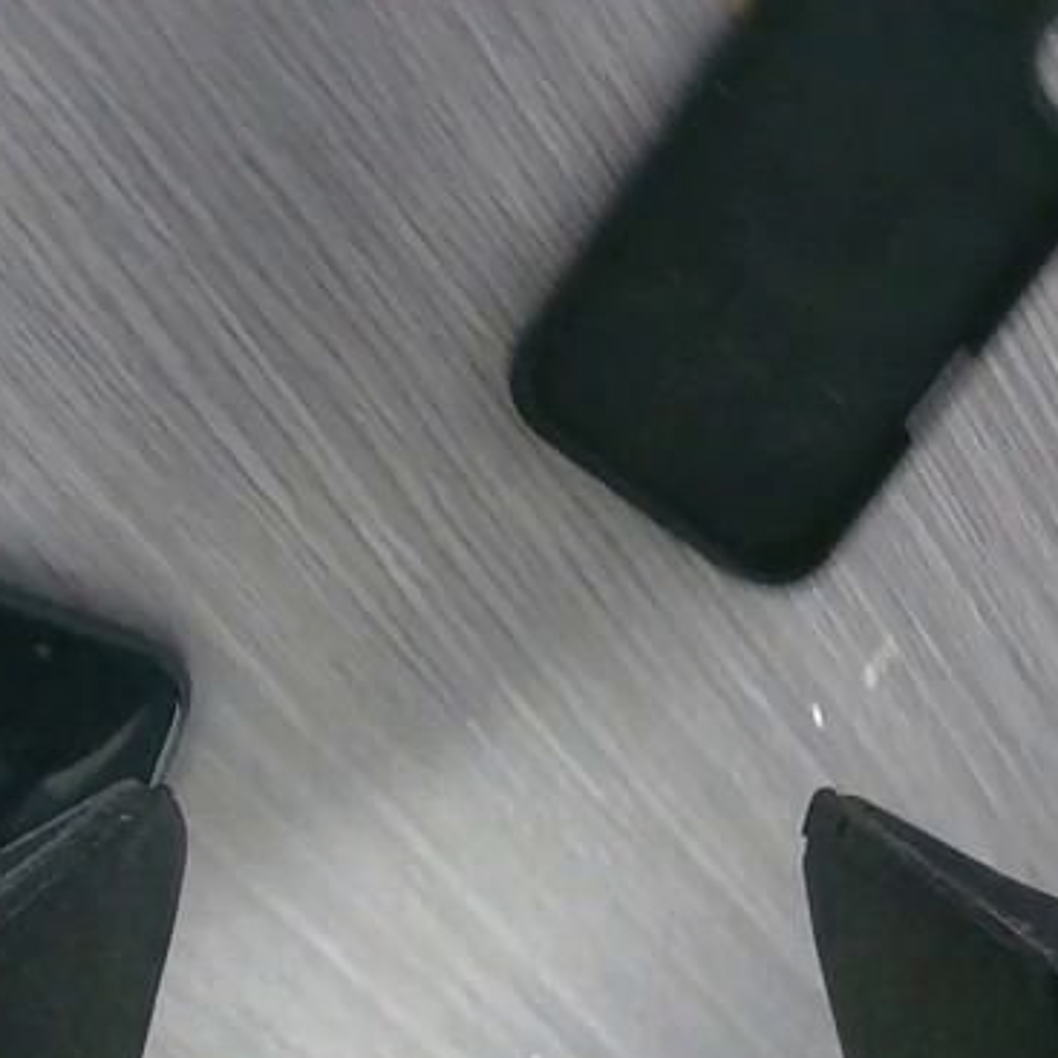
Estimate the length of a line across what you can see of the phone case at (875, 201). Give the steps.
Real size ≈ 7.8 cm
Opposite edges: (698, 70), (1013, 304)
Apparent size = √((1013 - 698)² + (304 - 70)²) = 392 px
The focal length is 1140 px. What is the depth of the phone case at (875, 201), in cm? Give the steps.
Distance = focal length × real size / apparent size = 1140 × 7.8 / 392 = 22.7 cm
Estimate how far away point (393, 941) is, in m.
0.243
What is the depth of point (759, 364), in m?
0.216
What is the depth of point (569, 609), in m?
0.230
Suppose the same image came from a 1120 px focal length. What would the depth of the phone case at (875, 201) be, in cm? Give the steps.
Distance = focal length × real size / apparent size = 1120 × 7.8 / 392 = 22.3 cm
